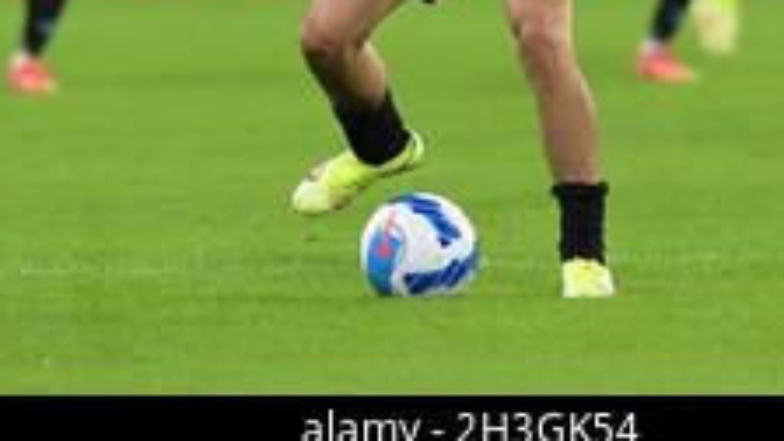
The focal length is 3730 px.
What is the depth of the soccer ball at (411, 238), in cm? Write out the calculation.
Opposite edges: (358, 245), (479, 245)
Physical size ≈ 29.9 cm
Apparent size = 479 - 358 = 121 px
Depth = focal length × physical size / apparent size = 3730 × 29.9 / 121 = 921.7 cm
